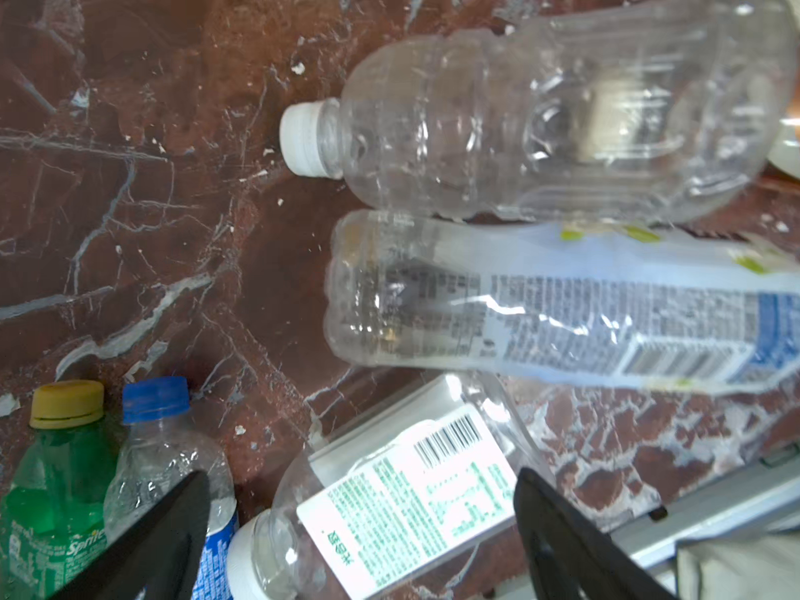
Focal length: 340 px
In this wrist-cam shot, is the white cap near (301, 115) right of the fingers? No.
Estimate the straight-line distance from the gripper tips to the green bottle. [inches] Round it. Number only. 7
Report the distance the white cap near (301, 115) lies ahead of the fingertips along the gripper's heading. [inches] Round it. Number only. 4
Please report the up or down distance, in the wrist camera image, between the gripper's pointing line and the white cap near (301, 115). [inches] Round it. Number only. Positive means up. 3
